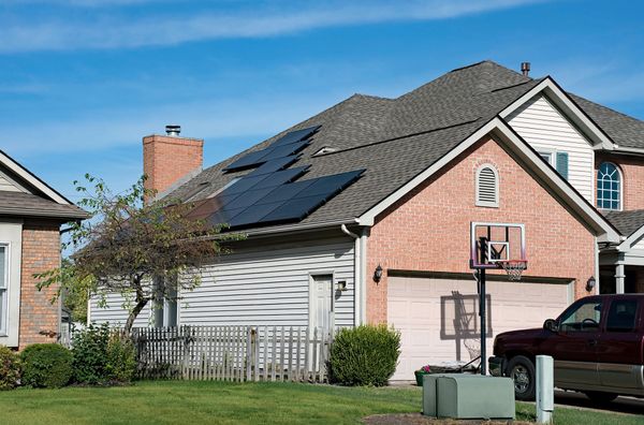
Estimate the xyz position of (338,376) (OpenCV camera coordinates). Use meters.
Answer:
(0.35, 3.40, 21.84)

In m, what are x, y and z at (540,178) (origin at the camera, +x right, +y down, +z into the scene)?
(5.32, -0.82, 25.58)

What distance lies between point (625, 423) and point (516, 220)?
10049mm

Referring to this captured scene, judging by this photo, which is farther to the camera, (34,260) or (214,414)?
(34,260)

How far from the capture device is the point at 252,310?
26141mm

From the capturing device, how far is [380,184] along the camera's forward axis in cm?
2402

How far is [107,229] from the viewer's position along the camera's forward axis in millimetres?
22188

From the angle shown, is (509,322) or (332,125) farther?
(332,125)

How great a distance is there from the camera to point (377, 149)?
90.5 feet

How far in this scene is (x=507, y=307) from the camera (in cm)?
2523

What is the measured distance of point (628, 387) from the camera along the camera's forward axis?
17297mm

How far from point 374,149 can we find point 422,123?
3784 mm

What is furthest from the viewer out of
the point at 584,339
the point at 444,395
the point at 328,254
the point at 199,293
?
the point at 199,293

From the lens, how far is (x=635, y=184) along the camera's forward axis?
32188 mm

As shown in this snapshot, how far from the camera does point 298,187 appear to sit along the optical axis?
26625 millimetres

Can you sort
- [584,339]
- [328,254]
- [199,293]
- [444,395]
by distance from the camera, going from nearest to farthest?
1. [444,395]
2. [584,339]
3. [328,254]
4. [199,293]

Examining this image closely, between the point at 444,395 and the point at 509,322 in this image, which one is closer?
the point at 444,395

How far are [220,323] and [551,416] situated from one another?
13608mm

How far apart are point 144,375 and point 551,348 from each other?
32.8ft

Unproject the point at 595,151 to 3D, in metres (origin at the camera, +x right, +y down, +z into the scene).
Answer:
(8.02, -1.78, 30.86)

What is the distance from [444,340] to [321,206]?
4.20 m

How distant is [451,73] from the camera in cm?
3506

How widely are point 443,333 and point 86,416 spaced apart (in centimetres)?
1098
